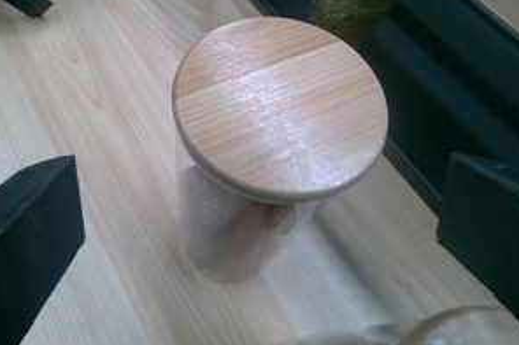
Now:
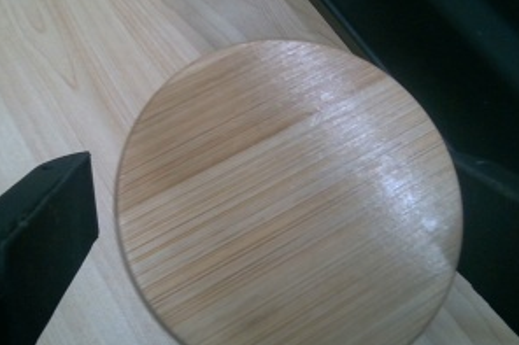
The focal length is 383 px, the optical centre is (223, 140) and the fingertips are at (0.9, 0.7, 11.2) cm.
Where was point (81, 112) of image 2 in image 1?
[103, 125]
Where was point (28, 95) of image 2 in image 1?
[59, 109]
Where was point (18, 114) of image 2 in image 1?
[49, 123]
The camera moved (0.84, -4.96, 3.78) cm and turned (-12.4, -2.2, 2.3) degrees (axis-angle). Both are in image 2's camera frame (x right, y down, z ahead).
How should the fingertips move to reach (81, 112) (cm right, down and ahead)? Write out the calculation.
Match in image 1: (103, 125)
Lens distortion: small
Corrected for the turn = (103, 125) rotated by (12.4, 2.2, -2.3) degrees = (113, 45)
Shift in y = 45 - 112 = -67 px
Pixels from centre = 45 - 140 = -95 px
Depth = (focal length * move down - pixels from centre * move ahead) / shift = (383 * (-4.96) - (-95) * 3.78) / (-67) = (-1899.68 - (-359.1)) / (-67) = -1540.58 / (-67) = 23.0 cm
Right of the camera = (x - centre x) * depth / focal length = (81 - 223) * 23.0 / 383 = -8.5 cm
Down from the camera = (y - centre y) * depth / focal length = (112 - 140) * 23.0 / 383 = -1.7 cm
From the fingertips = (right, down, depth) - fingertips = (-8.5, -1.7, 23.0) - (0.9, 0.7, 11.2) = (-9.4, -2.4, 11.8) cm
Between the fingers? no
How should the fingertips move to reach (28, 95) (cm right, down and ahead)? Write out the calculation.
Match in image 1: (59, 109)
Lens distortion: small
Corrected for the turn = (59, 109) rotated by (12.4, 2.2, -2.3) degrees = (67, 31)
Shift in y = 31 - 95 = -64 px
Pixels from centre = 31 - 140 = -109 px
Depth = (focal length * move down - pixels from centre * move ahead) / shift = (383 * (-4.96) - (-109) * 3.78) / (-64) = (-1899.68 - (-412.02)) / (-64) = -1487.66 / (-64) = 23.2 cm
Right of the camera = (x - centre x) * depth / focal length = (28 - 223) * 23.2 / 383 = -11.8 cm
Down from the camera = (y - centre y) * depth / focal length = (95 - 140) * 23.2 / 383 = -2.7 cm
From the fingertips = (right, down, depth) - fingertips = (-11.8, -2.7, 23.2) - (0.9, 0.7, 11.2) = (-12.7, -3.4, 12.0) cm
Between the fingers? no
